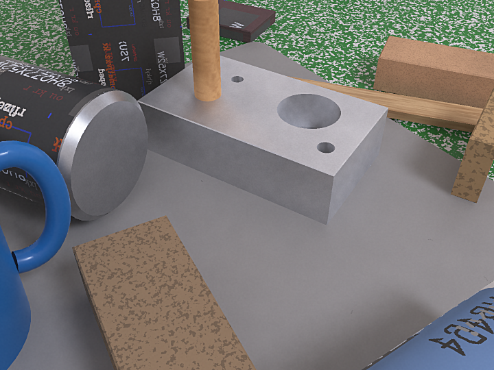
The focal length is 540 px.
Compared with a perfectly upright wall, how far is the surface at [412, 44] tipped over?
90 degrees.

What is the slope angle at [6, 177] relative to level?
87 degrees.

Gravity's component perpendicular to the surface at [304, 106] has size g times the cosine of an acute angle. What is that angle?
90 degrees.

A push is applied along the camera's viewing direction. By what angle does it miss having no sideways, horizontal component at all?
49 degrees.

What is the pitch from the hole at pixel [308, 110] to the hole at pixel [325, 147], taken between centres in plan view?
3 centimetres.

